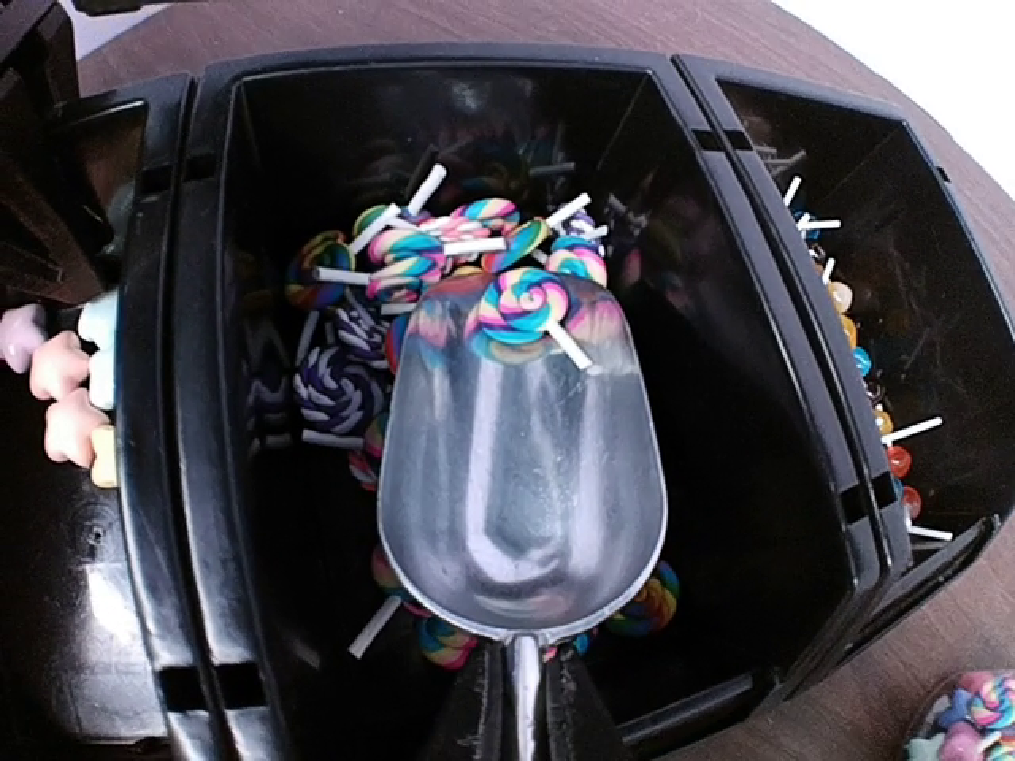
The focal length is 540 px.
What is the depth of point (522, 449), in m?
0.121
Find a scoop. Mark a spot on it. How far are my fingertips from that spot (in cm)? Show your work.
Where the fingertips would meet: pixel (524, 664), depth ≈ 9.2 cm
Scoop: pixel (524, 492), depth ≈ 11.7 cm
Forward = object depth - fingertip depth = 11.7 - 9.2 = 2.5 cm
Right of the fingertips ≈ 0.0 cm
Down from the fingertips ≈ -2.9 cm
Distance = √(forward² + right² + down²) = √(2.5² + 0.0² + (-2.9)²) = 3.8 cm
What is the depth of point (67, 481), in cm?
12.8
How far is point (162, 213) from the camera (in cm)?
8.2
